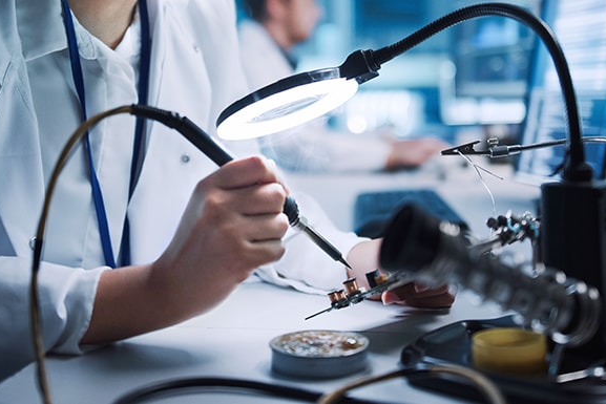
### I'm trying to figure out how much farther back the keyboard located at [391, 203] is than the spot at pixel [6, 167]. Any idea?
0.558 m.

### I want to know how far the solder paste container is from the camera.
0.795 m.

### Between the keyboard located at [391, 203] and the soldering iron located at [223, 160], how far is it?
0.757 m.

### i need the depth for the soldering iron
0.865 m.

